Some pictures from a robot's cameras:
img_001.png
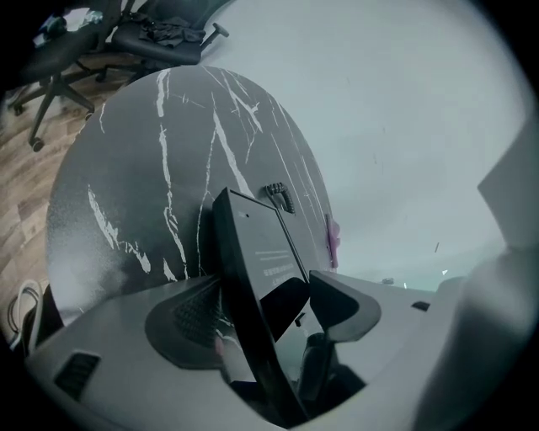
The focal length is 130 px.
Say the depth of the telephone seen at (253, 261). 3.0 inches
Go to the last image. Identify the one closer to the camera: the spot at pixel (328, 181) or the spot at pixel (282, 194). The spot at pixel (282, 194)
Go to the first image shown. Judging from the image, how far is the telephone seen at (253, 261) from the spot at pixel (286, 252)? 1.7 inches
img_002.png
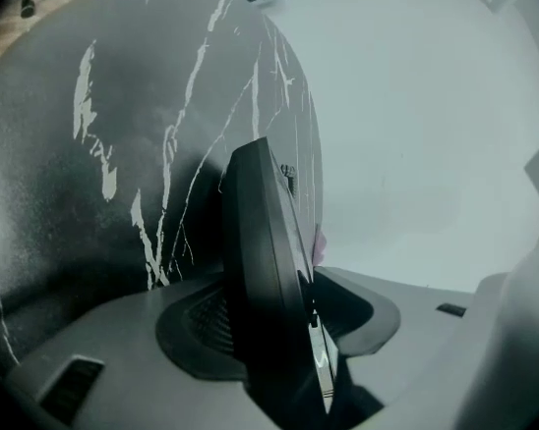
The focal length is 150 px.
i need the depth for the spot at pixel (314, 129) 16.2 inches
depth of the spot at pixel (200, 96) 2.7 inches
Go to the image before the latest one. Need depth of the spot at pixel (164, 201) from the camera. 3.0 inches
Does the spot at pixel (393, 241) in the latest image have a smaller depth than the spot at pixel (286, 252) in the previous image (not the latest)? No
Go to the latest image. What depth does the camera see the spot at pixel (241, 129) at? 4.3 inches
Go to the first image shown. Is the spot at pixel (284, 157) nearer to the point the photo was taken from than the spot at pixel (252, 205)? No
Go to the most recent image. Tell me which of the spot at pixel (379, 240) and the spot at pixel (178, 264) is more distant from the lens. The spot at pixel (379, 240)
